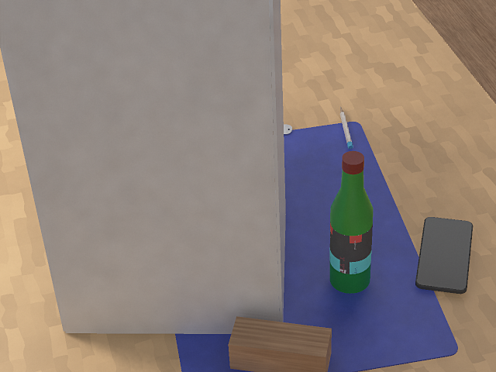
<question>Camera-wise, the spot at (30, 213) or the spot at (237, 363), which is closer? Reply in plain English.</question>
<answer>When the spot at (30, 213) and the spot at (237, 363) are compared by distance to the camera, the closer is the spot at (237, 363).</answer>
<question>Camera-wise, the pencil @ (346, 129) or the spot at (480, 289), which is closer? Reply in plain English.</question>
<answer>When the pencil @ (346, 129) and the spot at (480, 289) are compared by distance to the camera, the closer is the spot at (480, 289).</answer>
<question>Let me check the distance from the spot at (455, 219) to the block @ (279, 346). Report lengths in feet. Reply in plain English.</question>
<answer>Between the spot at (455, 219) and the block @ (279, 346), the distance is 1.3 feet.</answer>
<question>How far is the phone @ (444, 255) from the bottle @ (351, 229)? Report lengths in feet. Reply in plain English.</question>
<answer>The distance from the phone @ (444, 255) to the bottle @ (351, 229) is 0.7 feet.</answer>
